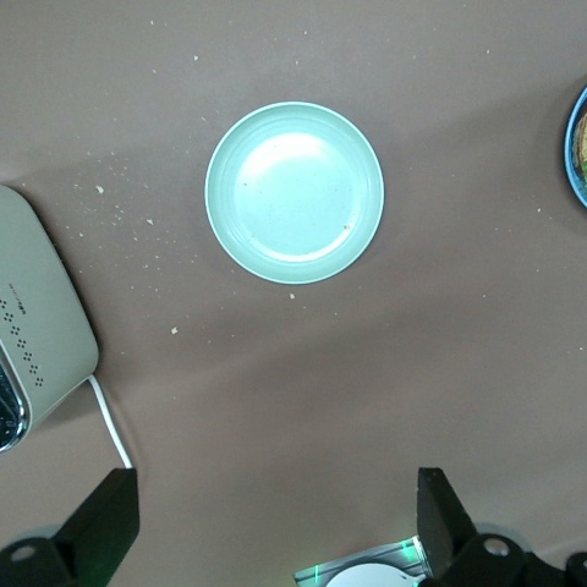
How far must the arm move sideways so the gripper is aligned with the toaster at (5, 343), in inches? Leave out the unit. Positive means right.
-10.0
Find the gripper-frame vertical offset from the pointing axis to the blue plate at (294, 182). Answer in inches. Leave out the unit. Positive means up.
6.3
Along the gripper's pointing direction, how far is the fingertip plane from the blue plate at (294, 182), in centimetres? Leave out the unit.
38.8
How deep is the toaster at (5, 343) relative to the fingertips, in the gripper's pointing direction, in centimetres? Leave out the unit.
24.4
